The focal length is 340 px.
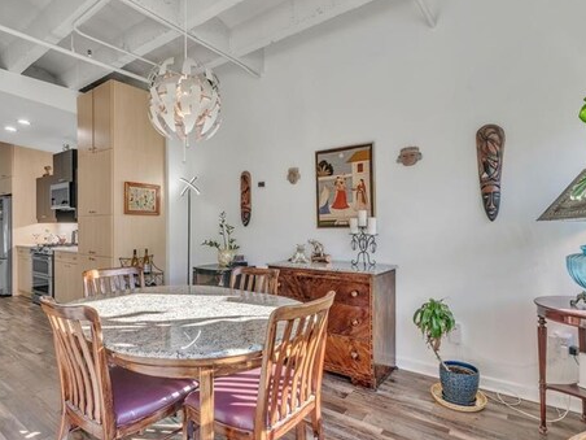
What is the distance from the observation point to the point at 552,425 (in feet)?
7.05

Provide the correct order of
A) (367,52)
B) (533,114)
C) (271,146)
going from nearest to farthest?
(533,114) → (367,52) → (271,146)

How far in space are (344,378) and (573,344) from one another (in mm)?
1610

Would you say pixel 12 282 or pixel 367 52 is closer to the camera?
pixel 367 52

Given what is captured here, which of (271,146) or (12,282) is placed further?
(12,282)

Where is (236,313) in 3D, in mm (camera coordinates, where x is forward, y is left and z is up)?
(1821, 303, -502)

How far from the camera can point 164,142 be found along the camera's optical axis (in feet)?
15.1

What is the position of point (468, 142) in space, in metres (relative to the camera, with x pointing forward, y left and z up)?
(2.68, -1.38, 0.61)

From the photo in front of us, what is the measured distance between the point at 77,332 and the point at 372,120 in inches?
109

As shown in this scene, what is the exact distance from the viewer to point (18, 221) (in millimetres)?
5828

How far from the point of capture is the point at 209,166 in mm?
4459

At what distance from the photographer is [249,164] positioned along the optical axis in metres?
4.04

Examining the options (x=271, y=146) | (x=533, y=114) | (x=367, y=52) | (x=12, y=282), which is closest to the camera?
(x=533, y=114)

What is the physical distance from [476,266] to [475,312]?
1.15 feet

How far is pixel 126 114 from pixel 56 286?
272 centimetres

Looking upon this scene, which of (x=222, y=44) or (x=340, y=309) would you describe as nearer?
(x=340, y=309)

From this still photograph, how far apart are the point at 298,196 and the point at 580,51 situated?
2.45 m

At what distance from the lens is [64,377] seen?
1.56 m

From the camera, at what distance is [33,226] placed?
607 cm

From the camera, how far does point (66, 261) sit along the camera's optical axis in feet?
15.3

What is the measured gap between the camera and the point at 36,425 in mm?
2095

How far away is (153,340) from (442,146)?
2533 mm

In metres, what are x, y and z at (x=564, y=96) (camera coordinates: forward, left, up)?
(2.33, -1.85, 0.84)
